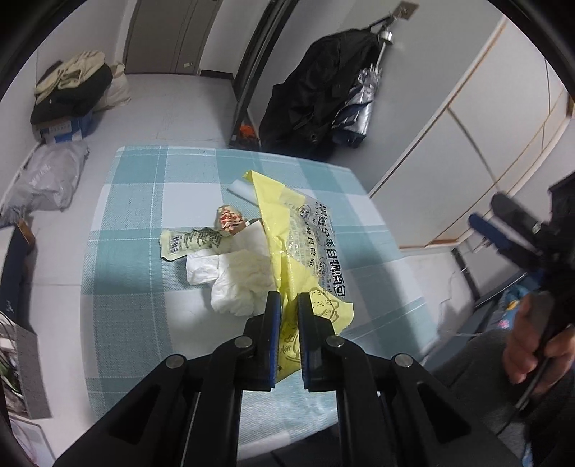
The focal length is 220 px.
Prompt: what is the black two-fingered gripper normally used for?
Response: it's used for grabbing and holding things so they can be picked up and moved.

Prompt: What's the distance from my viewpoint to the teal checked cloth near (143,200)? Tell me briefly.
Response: Estimated at 20.8 centimetres.

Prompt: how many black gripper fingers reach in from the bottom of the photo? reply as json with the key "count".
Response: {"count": 2}

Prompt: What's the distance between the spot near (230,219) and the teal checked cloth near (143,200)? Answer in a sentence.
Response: It comes to 10.6 centimetres.

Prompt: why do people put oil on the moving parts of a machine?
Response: oil cuts down friction so the parts move smoothly and wear out more slowly.

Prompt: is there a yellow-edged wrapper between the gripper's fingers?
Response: yes, there is

